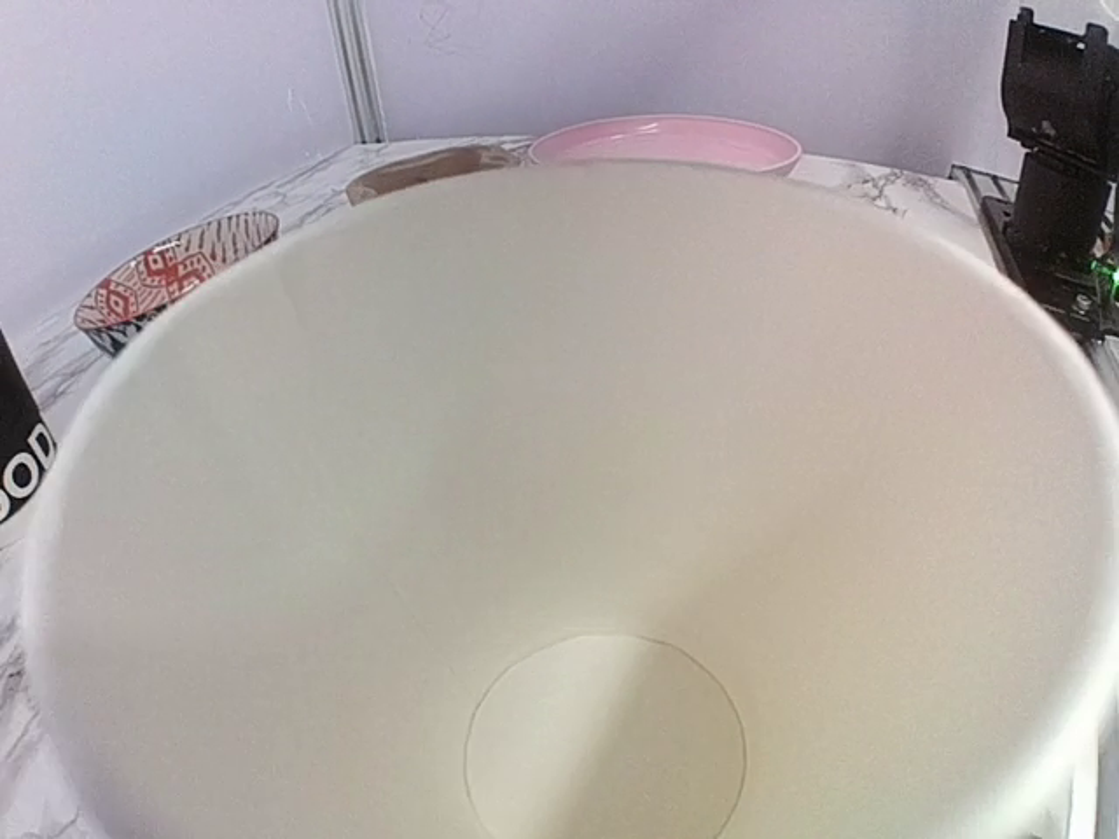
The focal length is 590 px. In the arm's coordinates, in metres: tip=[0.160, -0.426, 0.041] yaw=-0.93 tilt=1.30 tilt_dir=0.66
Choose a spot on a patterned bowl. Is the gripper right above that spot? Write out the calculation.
Patterned bowl: at (161, 275)
Going straight down, the gripper lands at: (590, 804)
Error right in the image ~ -0.236 m
Error up in the image ~ 0.234 m
Image right, in the arm's axes = (cos(yaw), sin(yaw)) = (cos(-0.93), sin(-0.93)) = (0.598, -0.802)
Image up, in the arm's axes = (-sin(yaw), cos(yaw)) = (0.802, 0.598)
Move = error right * image right + error up * image up = -0.236 * (0.598, -0.802) + 0.234 * (0.802, 0.598) = (0.047, 0.329) m
Goal = tip + move = (0.160, -0.426) + (0.047, 0.329) = (0.207, -0.097) m
Distance to move = sqrt(0.047**2 + 0.329**2) = 0.332 m
Lined up (within 0.02 m)? 0.332 >= 0.02, so no
